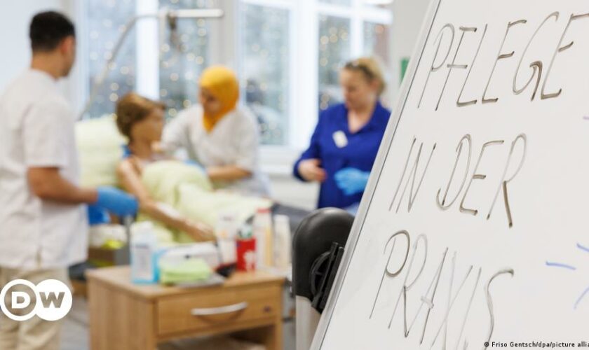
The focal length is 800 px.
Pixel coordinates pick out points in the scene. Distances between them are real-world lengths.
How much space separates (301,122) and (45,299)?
9.61 ft

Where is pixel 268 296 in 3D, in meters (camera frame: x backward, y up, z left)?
(-2.81, -0.43, 0.09)

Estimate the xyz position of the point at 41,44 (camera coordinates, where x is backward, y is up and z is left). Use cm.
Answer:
(-254, 42, 81)

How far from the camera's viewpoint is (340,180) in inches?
128

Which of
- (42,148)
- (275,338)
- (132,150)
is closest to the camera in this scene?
(42,148)

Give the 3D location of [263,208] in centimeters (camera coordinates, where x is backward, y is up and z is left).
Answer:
(-312, -13, 12)

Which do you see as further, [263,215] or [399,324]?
[263,215]

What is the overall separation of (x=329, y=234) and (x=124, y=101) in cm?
282

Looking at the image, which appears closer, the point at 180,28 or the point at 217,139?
the point at 217,139

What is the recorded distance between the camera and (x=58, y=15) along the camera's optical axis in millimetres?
2578

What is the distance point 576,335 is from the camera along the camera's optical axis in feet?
1.84

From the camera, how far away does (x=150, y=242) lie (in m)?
2.70

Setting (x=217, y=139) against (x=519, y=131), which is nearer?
(x=519, y=131)

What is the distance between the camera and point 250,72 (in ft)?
17.3

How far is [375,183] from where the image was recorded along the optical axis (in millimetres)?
890

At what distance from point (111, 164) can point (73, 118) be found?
150 cm

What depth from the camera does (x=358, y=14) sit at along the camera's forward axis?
529 cm

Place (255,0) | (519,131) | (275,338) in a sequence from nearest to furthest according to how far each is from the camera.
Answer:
(519,131)
(275,338)
(255,0)

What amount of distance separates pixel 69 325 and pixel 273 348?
4.36ft

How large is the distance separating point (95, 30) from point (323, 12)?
66.0 inches

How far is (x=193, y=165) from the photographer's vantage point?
372 centimetres

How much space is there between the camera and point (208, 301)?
8.66 feet

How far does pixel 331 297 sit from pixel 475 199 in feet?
0.88
